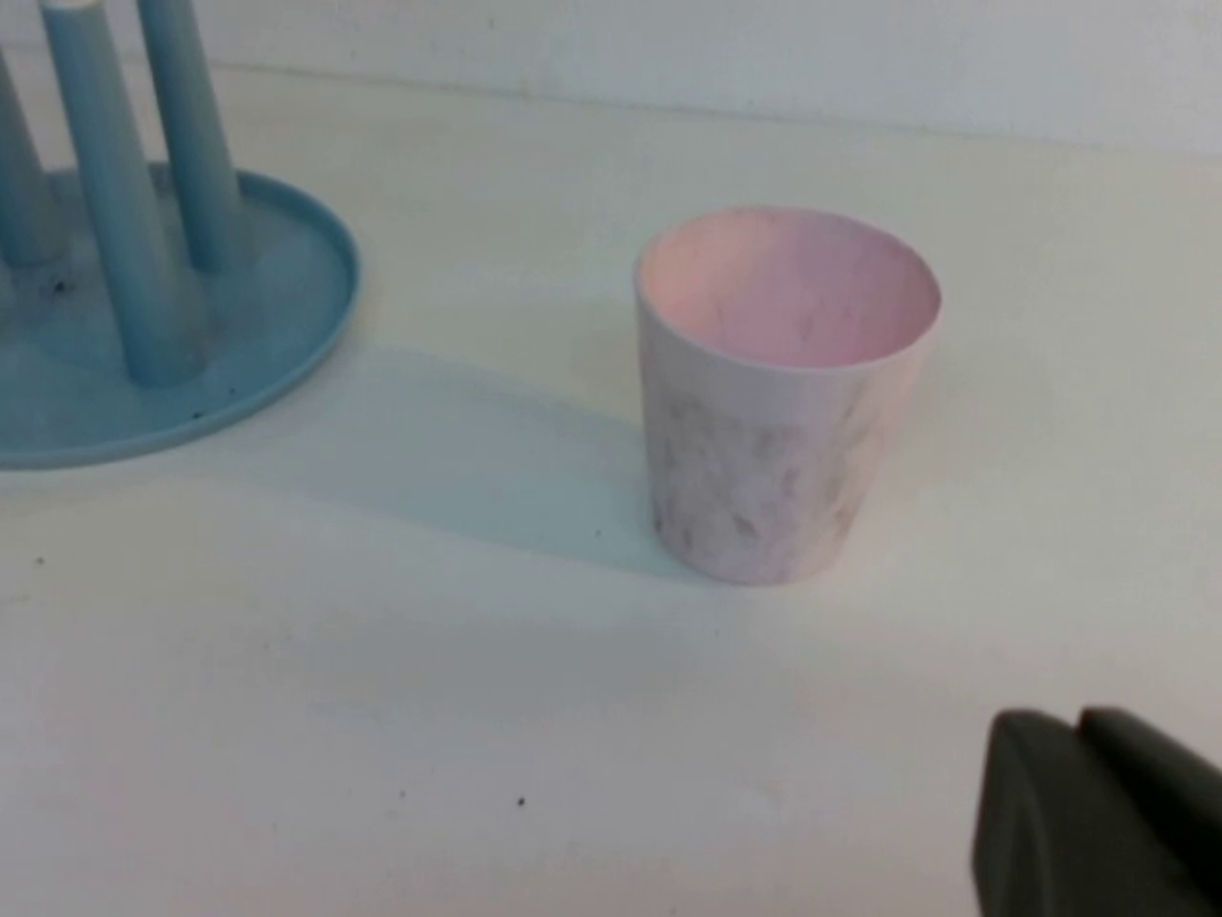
In this image, is the pink cup located at (783, 390) narrower than 100 mm?
Options: No | Yes

Yes

The pink cup located at (783, 390) — how long is it?
Options: 220 mm | 107 mm

107 mm

Can you tell how far the white table located at (478, 726) is from the camera?
Options: 137 mm | 301 mm

301 mm

